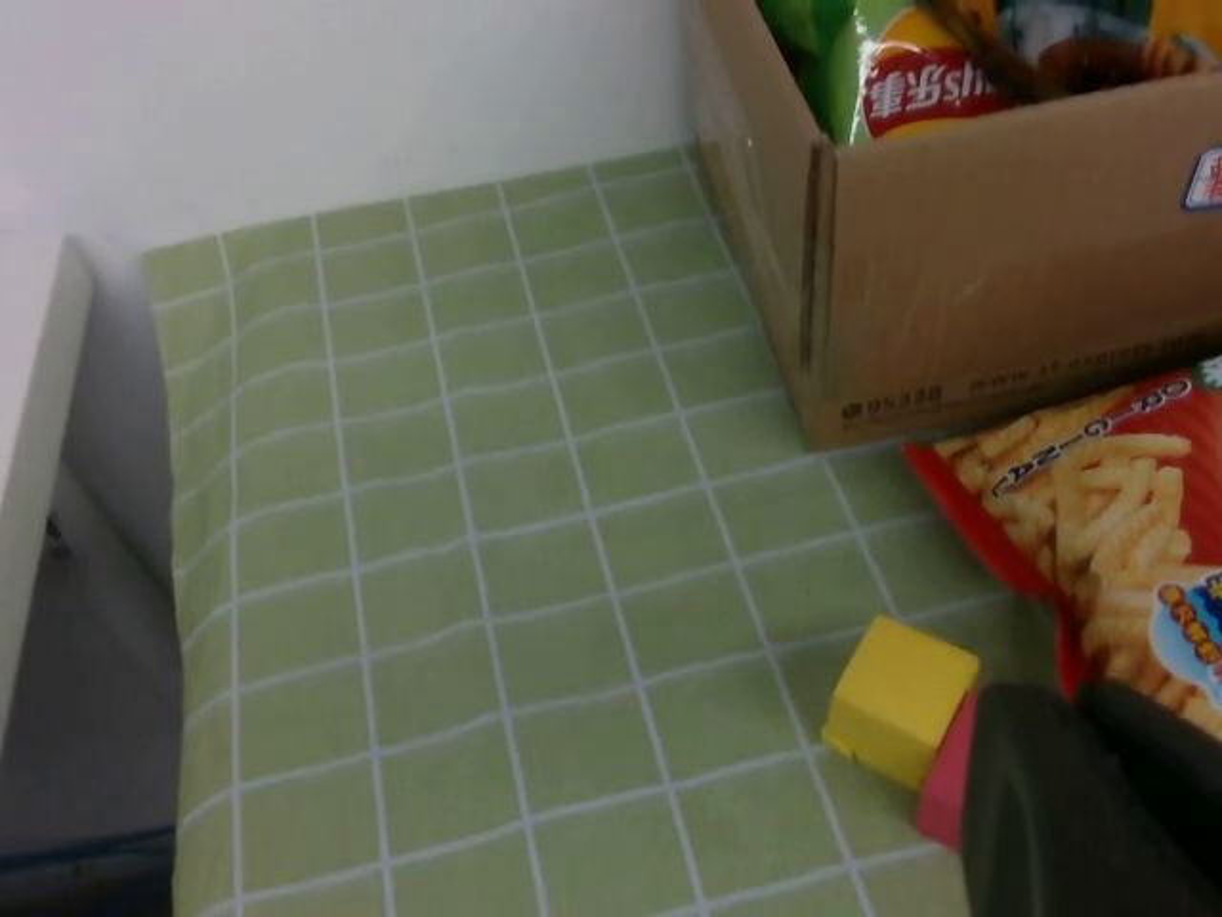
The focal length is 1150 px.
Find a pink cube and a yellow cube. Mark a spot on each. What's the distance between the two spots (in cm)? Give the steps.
Pink cube: at (940, 812), depth ~ 34.7 cm
Yellow cube: at (905, 679), depth ~ 36.3 cm
Offset in the image plane ~ 3.7 cm
Depth offset = 36.3 - 34.7 = 1.6 cm
Total distance = sqrt(offset in the image plane**2 + depth offset**2) = sqrt(3.7**2 + 1.6**2) = 4.0 cm
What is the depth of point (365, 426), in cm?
50.7
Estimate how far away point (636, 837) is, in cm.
37.5
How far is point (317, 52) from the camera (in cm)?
54.2
